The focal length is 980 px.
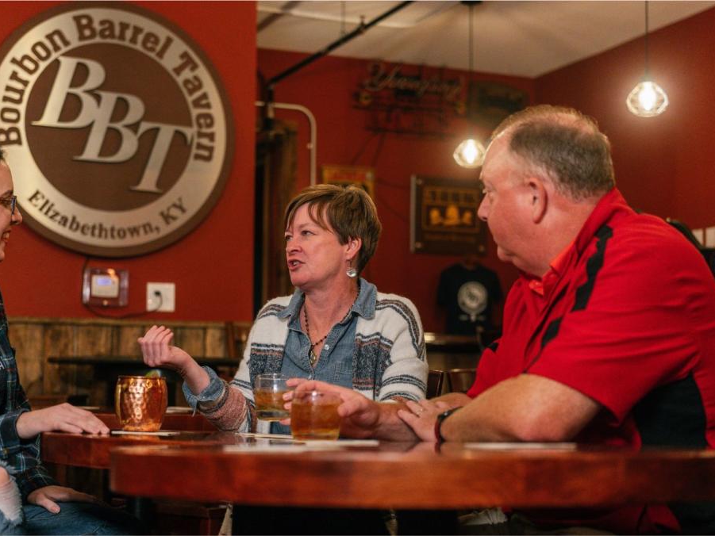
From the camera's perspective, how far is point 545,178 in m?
1.62

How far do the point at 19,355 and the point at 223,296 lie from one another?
97 cm

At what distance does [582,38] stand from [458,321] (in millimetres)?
2493

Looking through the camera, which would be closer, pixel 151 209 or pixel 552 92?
pixel 151 209

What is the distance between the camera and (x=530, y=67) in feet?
28.4

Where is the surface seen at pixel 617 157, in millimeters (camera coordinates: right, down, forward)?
(2088, -889, 7929)

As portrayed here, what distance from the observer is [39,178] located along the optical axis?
4287 mm

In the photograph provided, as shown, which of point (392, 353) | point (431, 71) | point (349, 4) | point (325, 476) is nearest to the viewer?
point (325, 476)

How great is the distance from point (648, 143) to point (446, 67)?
6.53 ft

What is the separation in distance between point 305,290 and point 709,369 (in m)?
1.18

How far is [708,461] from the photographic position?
3.73 feet

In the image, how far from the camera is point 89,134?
442 cm

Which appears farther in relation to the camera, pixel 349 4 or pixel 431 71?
pixel 431 71

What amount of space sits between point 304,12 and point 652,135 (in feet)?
9.21

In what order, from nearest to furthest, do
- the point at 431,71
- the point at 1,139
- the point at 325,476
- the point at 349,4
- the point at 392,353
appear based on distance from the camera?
the point at 325,476 → the point at 392,353 → the point at 1,139 → the point at 349,4 → the point at 431,71

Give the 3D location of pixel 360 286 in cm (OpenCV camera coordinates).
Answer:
(1, 5, 245)

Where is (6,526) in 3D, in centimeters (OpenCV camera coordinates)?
(-61, 45, 168)

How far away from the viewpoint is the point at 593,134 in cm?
162

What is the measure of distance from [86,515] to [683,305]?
50.5 inches

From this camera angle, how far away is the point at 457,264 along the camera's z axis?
27.7 ft

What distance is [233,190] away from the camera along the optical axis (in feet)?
15.4

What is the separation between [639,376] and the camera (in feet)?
4.47
